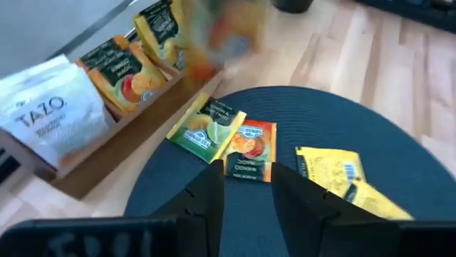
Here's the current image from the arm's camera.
lateral correction for the green packet seen at (203, 131) ... left
the white packet seen at (58, 123) offset left or right of the fingertips ... 0.160 m left
TCP to the green packet seen at (203, 131) along tool axis ... 0.157 m
the white packet seen at (58, 123) offset from the fingertips along pointing direction ... 0.091 m
